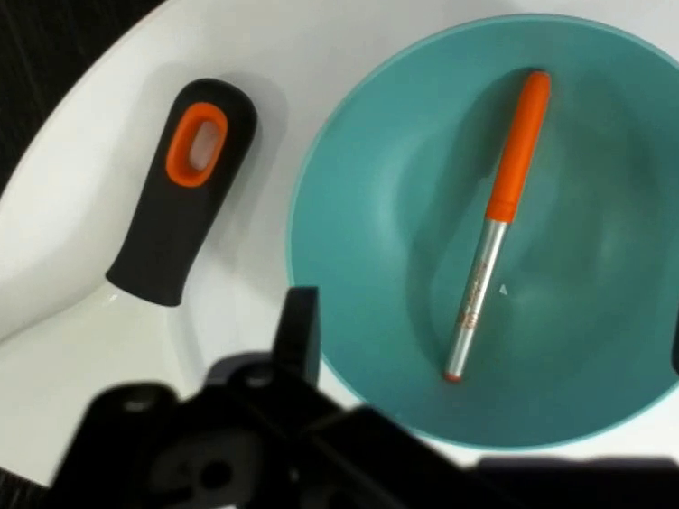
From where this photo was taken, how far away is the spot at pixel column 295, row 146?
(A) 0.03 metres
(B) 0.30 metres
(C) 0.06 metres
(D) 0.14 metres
B
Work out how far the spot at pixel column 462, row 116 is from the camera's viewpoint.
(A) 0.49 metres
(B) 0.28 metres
B
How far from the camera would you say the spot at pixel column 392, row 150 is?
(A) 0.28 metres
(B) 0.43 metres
A
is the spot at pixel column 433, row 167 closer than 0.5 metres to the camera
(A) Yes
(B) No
A
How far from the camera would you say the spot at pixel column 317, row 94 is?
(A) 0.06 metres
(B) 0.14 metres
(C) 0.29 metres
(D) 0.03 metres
C
